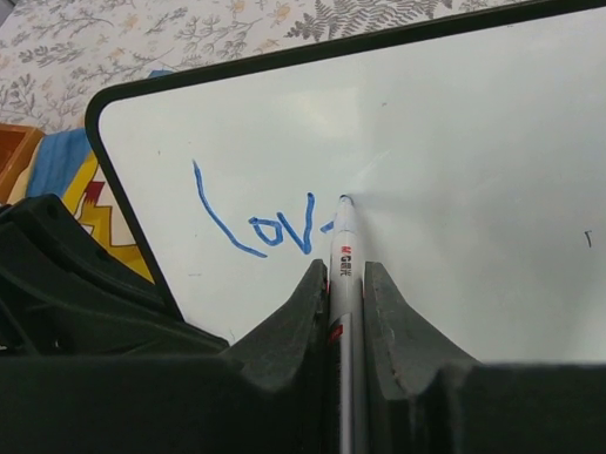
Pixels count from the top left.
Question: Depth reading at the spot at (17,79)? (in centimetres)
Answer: 61 centimetres

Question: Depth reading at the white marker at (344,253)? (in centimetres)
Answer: 15 centimetres

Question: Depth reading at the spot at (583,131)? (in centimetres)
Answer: 16 centimetres

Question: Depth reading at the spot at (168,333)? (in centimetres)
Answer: 25 centimetres

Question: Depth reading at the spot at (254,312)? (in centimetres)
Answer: 24 centimetres

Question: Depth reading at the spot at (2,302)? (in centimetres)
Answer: 24 centimetres

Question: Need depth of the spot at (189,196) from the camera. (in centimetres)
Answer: 22 centimetres

